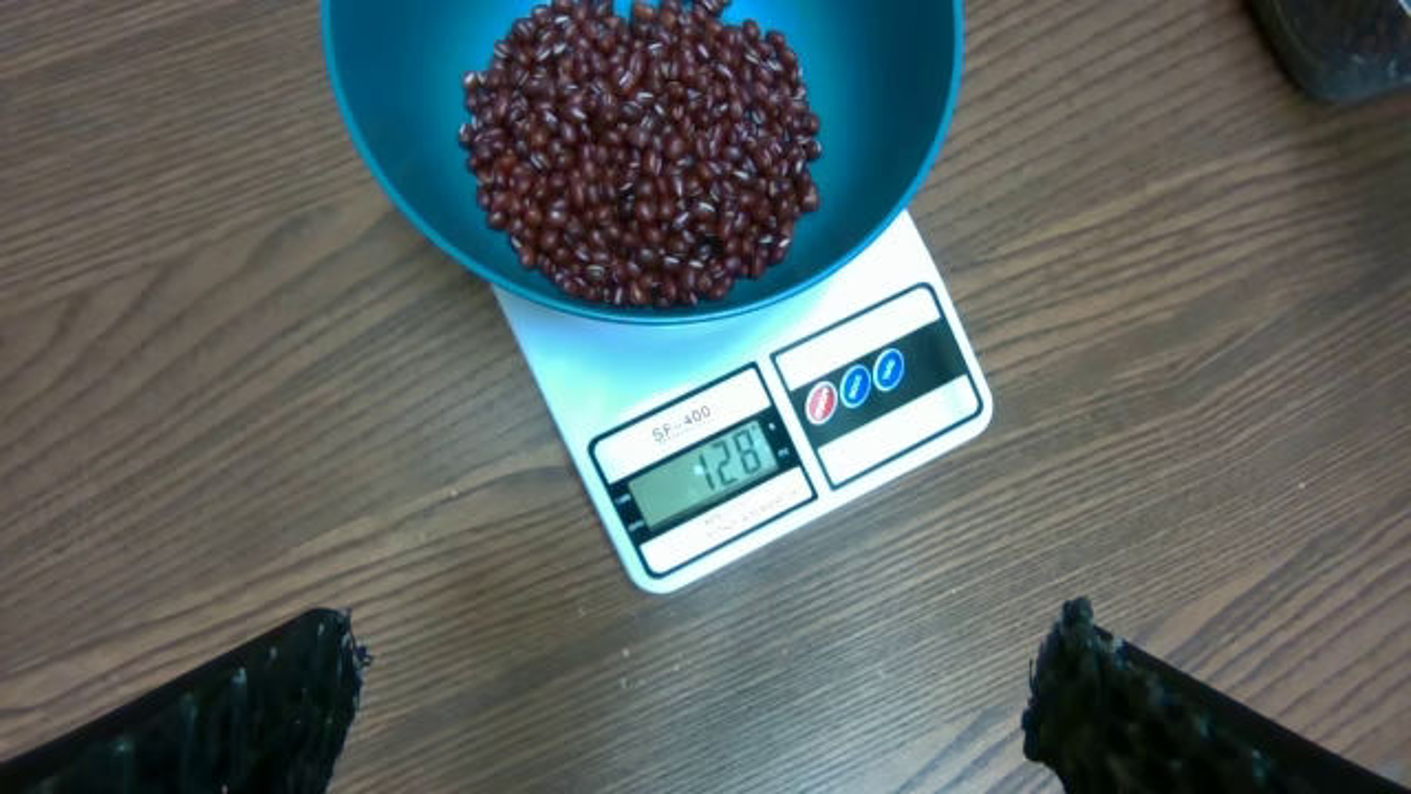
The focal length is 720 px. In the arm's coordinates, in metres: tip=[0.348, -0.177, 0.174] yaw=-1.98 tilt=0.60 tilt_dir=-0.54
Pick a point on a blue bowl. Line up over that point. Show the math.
Blue bowl: pixel (878, 47)
Going straight down, the gripper lands at: (664, 555)
Gap right in the picture ≈ 0.064 m
Gap up in the picture ≈ 0.163 m
Picture right, in the arm's axes = (cos(yaw), sin(yaw)) = (cos(-1.98), sin(-1.98)) = (-0.398, -0.917)
Picture up, in the arm's axes = (-sin(yaw), cos(yaw)) = (0.917, -0.398)
Move = gap right × picture right + gap up × picture up = 0.064 × (-0.398, -0.917) + 0.163 × (0.917, -0.398) = (0.124, -0.124) m
Goal = tip + move = (0.348, -0.177) + (0.124, -0.124) = (0.472, -0.301) m
Distance to move = √(0.124² + (-0.124)²) = 0.175 m
Lined up to begin with (within 0.02 m)? 0.175 ≥ 0.02, so no
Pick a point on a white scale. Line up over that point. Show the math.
White scale: pixel (737, 420)
Going straight down, the gripper lands at: (664, 555)
Gap right in the picture ≈ 0.026 m
Gap up in the picture ≈ 0.048 m
Picture right, in the arm's axes = (cos(yaw), sin(yaw)) = (cos(-1.98), sin(-1.98)) = (-0.398, -0.917)
Picture up, in the arm's axes = (-sin(yaw), cos(yaw)) = (0.917, -0.398)
Move = gap right × picture right + gap up × picture up = 0.026 × (-0.398, -0.917) + 0.048 × (0.917, -0.398) = (0.034, -0.043) m
Goal = tip + move = (0.348, -0.177) + (0.034, -0.043) = (0.382, -0.220) m
Distance to move = √(0.034² + (-0.043)²) = 0.055 m
Lined up to begin with (within 0.02 m)? 0.055 ≥ 0.02, so no
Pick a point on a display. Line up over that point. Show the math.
Display: pixel (713, 470)
Going straight down, the gripper lands at: (664, 555)
Gap right in the picture ≈ 0.017 m
Gap up in the picture ≈ 0.030 m
Picture right, in the arm's axes = (cos(yaw), sin(yaw)) = (cos(-1.98), sin(-1.98)) = (-0.398, -0.917)
Picture up, in the arm's axes = (-sin(yaw), cos(yaw)) = (0.917, -0.398)
Move = gap right × picture right + gap up × picture up = 0.017 × (-0.398, -0.917) + 0.030 × (0.917, -0.398) = (0.021, -0.028) m
Goal = tip + move = (0.348, -0.177) + (0.021, -0.028) = (0.369, -0.205) m
Distance to move = √(0.021² + (-0.028)²) = 0.035 m
Lined up to begin with (within 0.02 m)? 0.035 ≥ 0.02, so no
